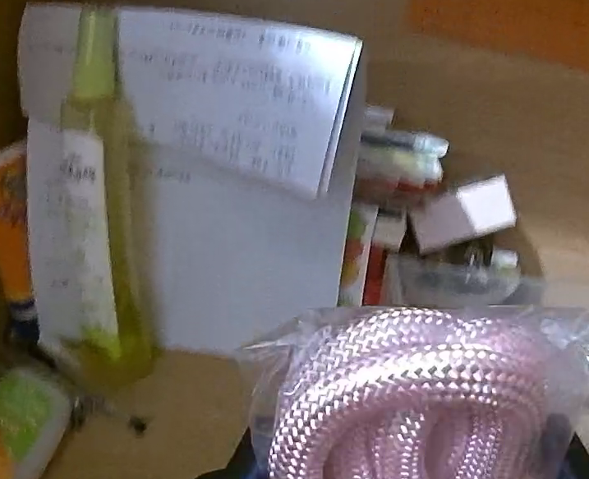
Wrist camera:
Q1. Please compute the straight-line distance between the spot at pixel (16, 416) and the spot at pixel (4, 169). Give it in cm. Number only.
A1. 14.2

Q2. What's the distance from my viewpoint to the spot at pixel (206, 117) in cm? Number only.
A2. 23.1

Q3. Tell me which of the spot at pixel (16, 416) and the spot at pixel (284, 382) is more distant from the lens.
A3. spot at pixel (16, 416)

